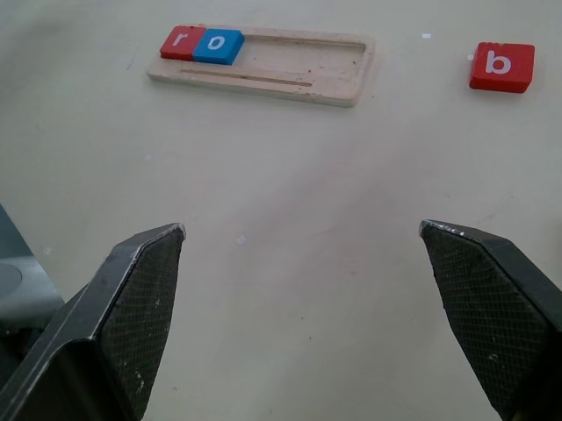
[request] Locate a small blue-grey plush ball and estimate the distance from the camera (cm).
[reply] Not in view.
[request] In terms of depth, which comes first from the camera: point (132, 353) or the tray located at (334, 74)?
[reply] point (132, 353)
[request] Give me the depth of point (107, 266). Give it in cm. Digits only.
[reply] 7.0
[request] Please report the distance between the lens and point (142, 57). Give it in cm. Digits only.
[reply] 31.1
